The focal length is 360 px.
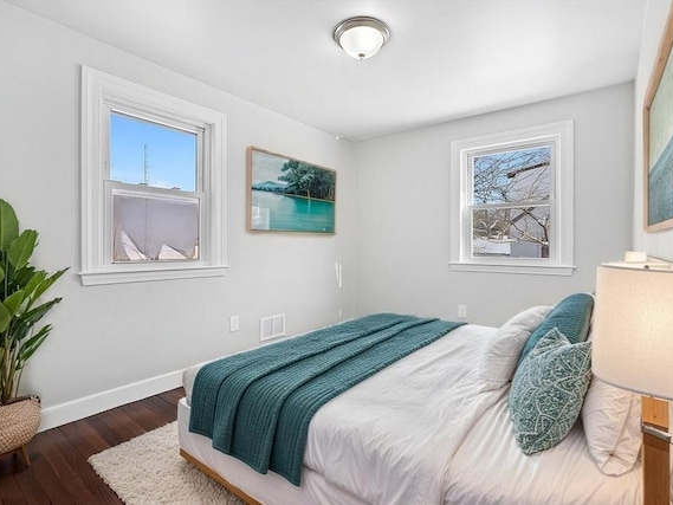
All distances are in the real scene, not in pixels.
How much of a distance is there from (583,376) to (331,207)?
3.50 meters

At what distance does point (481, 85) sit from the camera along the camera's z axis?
305 cm

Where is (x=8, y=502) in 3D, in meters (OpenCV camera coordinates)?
(-1.49, 1.13, 1.69)

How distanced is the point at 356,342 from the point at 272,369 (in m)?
0.64

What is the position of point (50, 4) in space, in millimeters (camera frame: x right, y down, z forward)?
(-1663, -1445, 2154)

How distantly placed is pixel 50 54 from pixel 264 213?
1.90 m

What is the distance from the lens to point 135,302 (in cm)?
273

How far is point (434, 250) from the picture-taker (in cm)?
406

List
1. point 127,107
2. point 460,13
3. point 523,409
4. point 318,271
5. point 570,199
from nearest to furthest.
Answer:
point 523,409 < point 460,13 < point 127,107 < point 570,199 < point 318,271

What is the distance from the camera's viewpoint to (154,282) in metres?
2.83

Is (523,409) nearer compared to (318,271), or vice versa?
(523,409)

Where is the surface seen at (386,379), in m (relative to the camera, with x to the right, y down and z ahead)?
(0.23, 0.59, 1.69)

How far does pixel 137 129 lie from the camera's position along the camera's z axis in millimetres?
2815

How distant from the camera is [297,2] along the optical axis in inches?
82.0

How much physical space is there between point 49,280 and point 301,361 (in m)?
1.47

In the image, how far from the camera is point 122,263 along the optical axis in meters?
2.70

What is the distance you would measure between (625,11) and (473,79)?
3.33 feet

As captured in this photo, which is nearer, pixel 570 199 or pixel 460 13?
pixel 460 13

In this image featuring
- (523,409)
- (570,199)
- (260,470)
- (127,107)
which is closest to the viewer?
(523,409)

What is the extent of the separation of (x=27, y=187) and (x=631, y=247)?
4416 mm

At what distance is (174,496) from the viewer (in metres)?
1.69

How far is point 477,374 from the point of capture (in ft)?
5.49

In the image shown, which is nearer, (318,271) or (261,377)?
(261,377)
